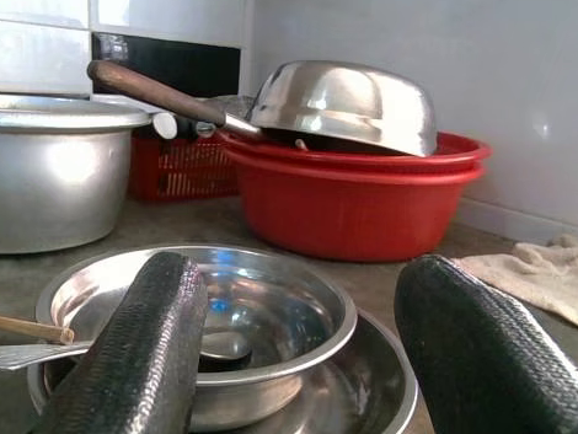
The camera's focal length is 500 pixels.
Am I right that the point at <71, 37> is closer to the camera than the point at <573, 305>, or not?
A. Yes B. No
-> B
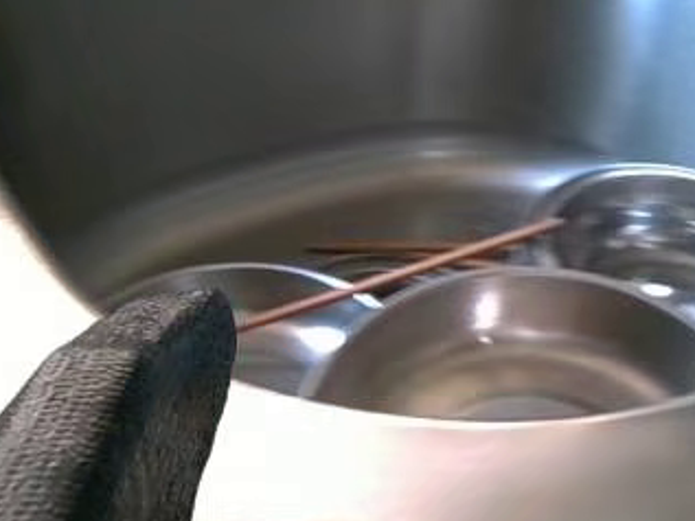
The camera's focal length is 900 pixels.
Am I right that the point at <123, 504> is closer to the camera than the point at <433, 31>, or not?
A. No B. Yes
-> B
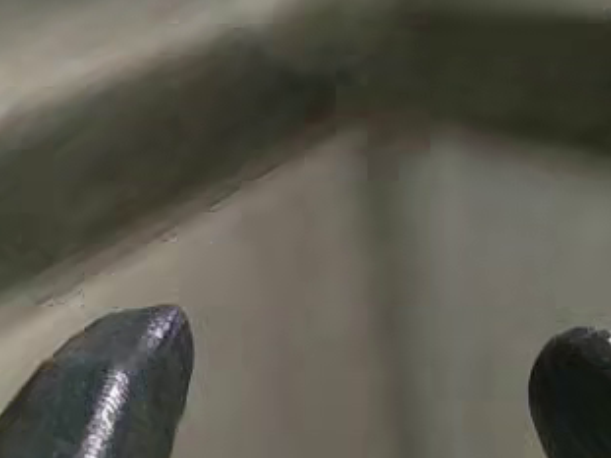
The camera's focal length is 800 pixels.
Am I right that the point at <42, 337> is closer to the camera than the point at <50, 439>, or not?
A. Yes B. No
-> B
